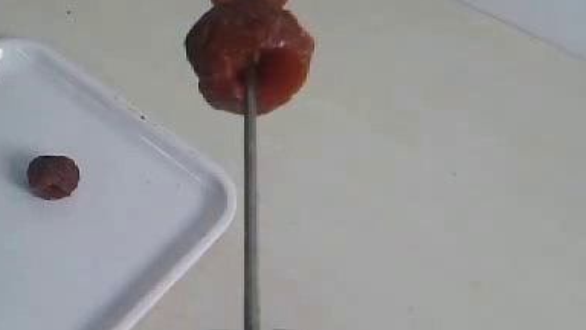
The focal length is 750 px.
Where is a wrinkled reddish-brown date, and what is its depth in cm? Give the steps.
Position in the image: (243, 32)
Edges: (201, 94), (293, 18)
Apparent size = sqrt((293 - 201)^2 + (94 - 18)^2) = 119 px
True size ≈ 2.1 cm
Depth = focal length * true size / apparent size = 750 * 2.1 / 119 = 13.2 cm
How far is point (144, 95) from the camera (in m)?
0.473
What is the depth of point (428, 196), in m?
0.458
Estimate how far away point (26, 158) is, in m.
0.429
